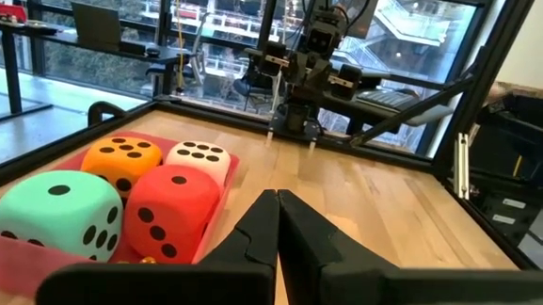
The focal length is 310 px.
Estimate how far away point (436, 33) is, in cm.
228.1
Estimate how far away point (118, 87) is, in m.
2.959
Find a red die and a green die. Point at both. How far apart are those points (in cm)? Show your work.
Red die: pixel (173, 198), depth: about 26.3 cm
Green die: pixel (58, 211), depth: about 22.9 cm
Difference across the image: about 8.0 cm
Depth difference = 26.3 - 22.9 = 3.4 cm
Distance = sqrt(difference across the image^2 + depth difference^2) = sqrt(8.0^2 + 3.4^2) = 8.7 cm
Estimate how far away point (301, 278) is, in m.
0.072
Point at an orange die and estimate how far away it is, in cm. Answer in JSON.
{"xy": [119, 159], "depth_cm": 30.0}
